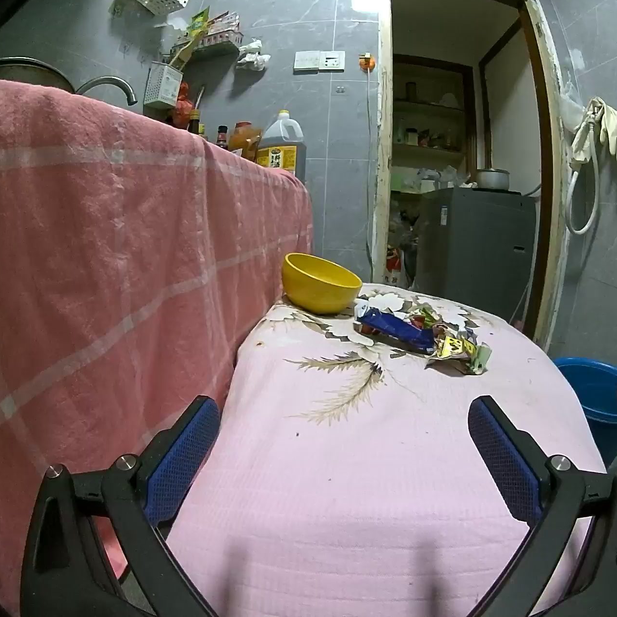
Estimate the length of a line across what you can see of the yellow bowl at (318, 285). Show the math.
Real size ≈ 12.1 cm
Edges: (282, 271), (353, 299)
Apparent size = √((353 − 282)² + (299 − 271)²) = 76 px
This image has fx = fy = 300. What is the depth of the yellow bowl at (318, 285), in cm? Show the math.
Distance from the camera = focal length × real size / apparent size = 300 × 12.1 / 76 = 47.8 cm
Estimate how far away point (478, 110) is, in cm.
169.1
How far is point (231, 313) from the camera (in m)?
0.351
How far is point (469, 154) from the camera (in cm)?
187.2
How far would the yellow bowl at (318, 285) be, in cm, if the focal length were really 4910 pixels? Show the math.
Distance from the camera = focal length × real size / apparent size = 4910 × 12.1 / 76 = 781.7 cm
